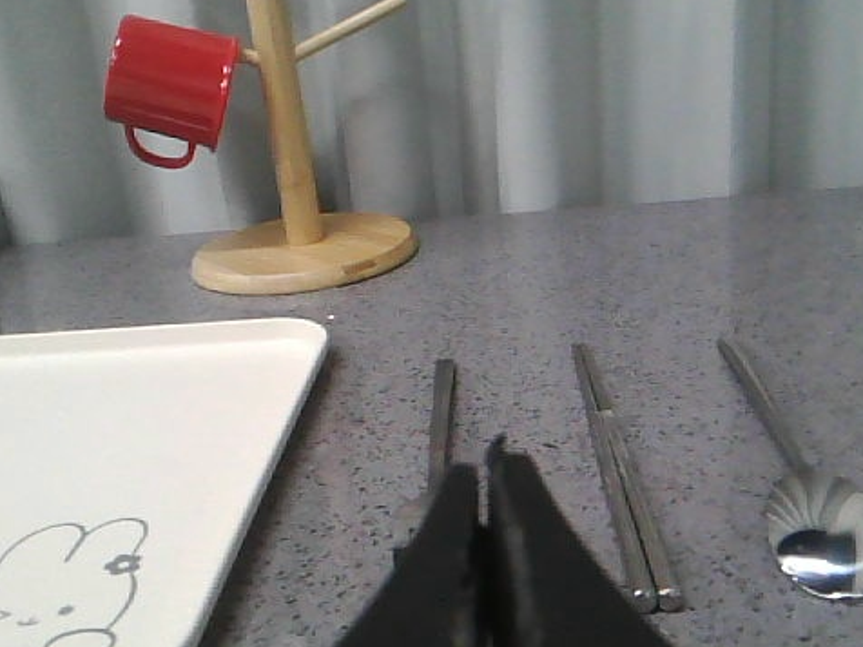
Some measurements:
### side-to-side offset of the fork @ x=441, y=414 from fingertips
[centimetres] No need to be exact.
left: 2

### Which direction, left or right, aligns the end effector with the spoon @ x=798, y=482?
right

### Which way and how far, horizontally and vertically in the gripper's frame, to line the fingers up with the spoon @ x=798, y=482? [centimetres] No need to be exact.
right: 11 and down: 10

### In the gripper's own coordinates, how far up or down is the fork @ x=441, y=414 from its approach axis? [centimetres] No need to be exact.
down: 11

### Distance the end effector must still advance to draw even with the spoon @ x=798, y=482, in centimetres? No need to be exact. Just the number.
17

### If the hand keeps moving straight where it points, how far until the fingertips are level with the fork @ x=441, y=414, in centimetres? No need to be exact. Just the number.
24

